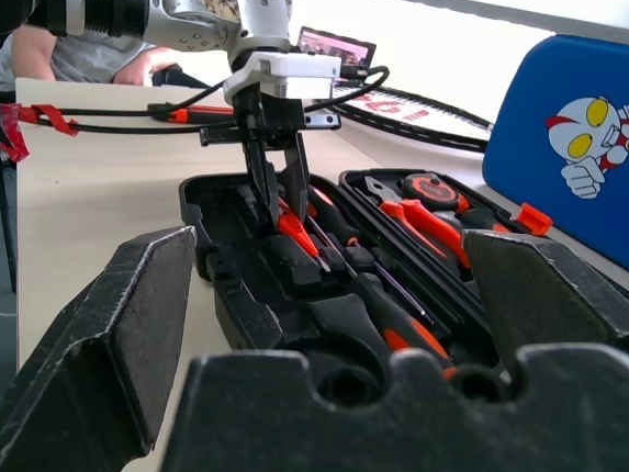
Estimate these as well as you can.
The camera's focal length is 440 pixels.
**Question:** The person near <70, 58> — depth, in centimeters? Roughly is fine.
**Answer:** approx. 108 cm

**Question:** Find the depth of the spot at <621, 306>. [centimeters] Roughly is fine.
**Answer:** approx. 6 cm

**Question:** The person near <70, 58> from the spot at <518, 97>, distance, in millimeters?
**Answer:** approx. 1099 mm

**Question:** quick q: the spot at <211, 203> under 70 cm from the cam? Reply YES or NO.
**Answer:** YES

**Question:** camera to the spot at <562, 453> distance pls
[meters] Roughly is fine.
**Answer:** approx. 0.04 m

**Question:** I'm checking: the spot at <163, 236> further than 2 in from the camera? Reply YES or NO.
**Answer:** YES

